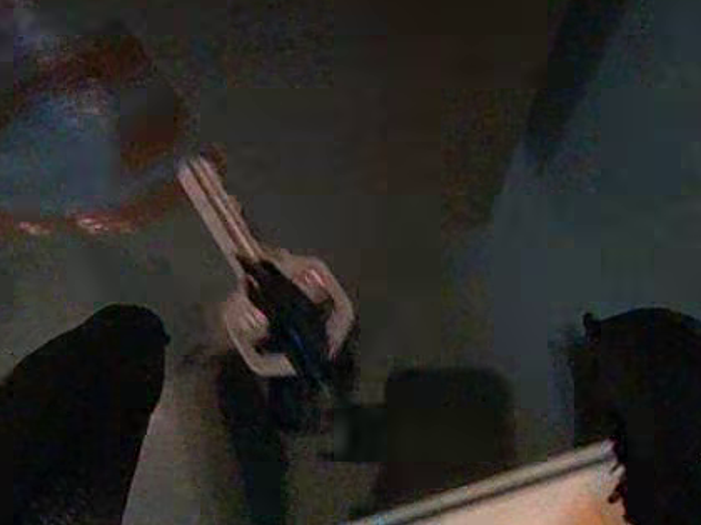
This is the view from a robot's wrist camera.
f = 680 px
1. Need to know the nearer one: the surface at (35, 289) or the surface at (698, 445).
The surface at (698, 445) is closer.
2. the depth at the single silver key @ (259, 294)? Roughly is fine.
Depth: 14 centimeters.
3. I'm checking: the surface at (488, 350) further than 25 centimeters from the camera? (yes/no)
no
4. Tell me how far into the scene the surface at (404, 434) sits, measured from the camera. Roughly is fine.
Somewhere near 13 centimeters.
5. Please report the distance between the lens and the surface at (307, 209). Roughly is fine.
Looks like 14 centimeters.
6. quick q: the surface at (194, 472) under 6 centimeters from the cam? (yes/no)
no
